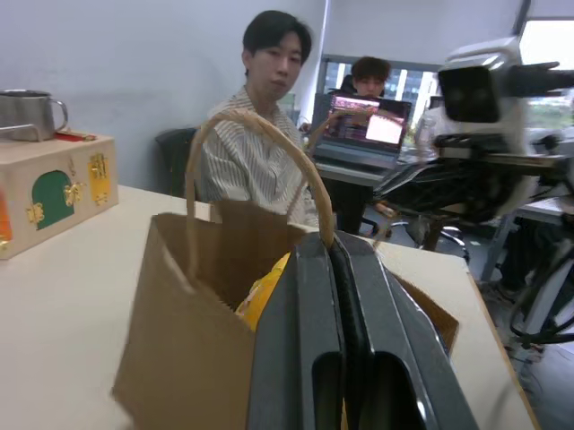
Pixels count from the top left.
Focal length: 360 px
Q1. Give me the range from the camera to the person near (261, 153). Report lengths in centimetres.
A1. 93.4

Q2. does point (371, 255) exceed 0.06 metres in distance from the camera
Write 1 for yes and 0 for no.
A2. 1

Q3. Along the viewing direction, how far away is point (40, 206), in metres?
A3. 0.561

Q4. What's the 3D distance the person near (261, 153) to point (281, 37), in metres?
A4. 0.297

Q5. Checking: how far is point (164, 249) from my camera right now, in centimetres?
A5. 20.7

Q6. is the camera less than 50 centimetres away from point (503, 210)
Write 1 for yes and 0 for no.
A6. 1

